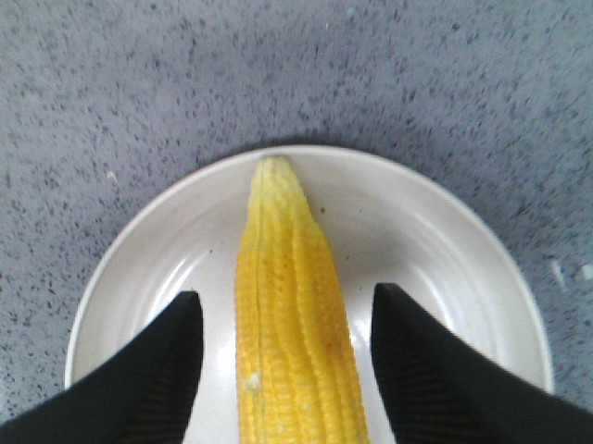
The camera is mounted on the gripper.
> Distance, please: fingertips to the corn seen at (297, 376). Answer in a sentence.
Right now, the corn seen at (297, 376) is 1.7in from the gripper tips.
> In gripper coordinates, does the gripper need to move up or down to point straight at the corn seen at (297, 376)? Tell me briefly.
Move down.
